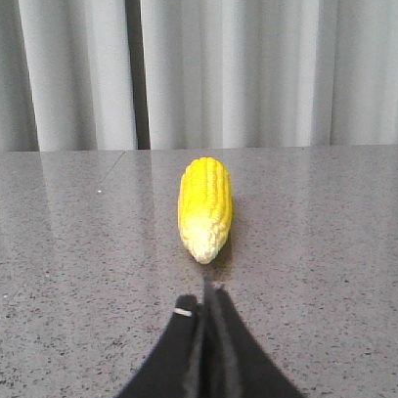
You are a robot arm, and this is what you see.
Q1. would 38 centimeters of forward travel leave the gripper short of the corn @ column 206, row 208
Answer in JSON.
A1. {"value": false}

